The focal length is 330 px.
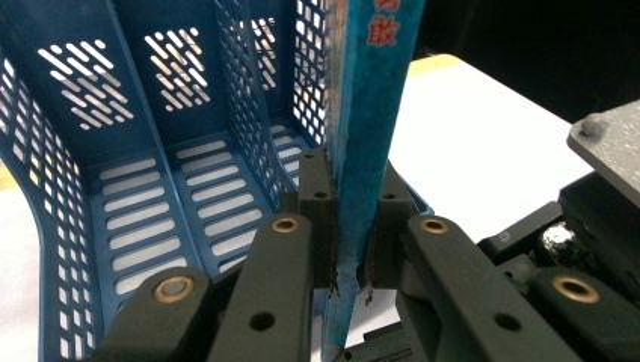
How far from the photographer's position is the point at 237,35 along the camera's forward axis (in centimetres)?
26.9

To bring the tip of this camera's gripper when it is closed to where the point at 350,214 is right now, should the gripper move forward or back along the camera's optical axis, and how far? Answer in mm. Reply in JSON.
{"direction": "back", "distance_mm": 31}

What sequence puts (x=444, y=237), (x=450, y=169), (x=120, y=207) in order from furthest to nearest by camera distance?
1. (x=450, y=169)
2. (x=120, y=207)
3. (x=444, y=237)

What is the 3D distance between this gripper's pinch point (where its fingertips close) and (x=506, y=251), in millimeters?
72

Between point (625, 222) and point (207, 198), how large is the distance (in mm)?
332

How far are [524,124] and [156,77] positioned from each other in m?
0.499

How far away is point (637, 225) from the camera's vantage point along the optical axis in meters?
0.098

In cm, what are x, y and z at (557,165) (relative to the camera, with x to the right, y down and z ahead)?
(31.5, -2.1, 43.1)

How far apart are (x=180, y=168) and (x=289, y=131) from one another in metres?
0.140

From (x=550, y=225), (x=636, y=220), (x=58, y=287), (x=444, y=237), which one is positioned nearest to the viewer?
(x=444, y=237)

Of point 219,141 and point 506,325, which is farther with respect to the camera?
point 219,141

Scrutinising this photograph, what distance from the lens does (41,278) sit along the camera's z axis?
0.660 feet

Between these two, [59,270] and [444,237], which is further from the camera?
[59,270]

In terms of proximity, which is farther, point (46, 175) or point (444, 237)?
point (46, 175)

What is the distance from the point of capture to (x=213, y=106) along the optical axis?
0.391 meters

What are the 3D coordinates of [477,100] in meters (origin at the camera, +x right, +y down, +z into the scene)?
(0.252, -0.130, 0.522)

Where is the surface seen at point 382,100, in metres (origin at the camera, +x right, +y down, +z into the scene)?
(0.012, -0.015, 0.061)

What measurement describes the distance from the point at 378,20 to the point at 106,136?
38.5 centimetres

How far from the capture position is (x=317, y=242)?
8.6 centimetres

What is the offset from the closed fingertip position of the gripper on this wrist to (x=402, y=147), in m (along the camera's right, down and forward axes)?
(0.098, -0.047, 0.320)

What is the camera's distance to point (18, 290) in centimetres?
27.4

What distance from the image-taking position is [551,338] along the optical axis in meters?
0.047

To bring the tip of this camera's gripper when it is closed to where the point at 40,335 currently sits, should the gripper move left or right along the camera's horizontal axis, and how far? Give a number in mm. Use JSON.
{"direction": "left", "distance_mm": 168}

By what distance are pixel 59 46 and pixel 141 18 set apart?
7.1 cm

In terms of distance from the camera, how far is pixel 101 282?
0.279 metres

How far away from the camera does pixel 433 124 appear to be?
0.471m

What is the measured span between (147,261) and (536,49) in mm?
1300
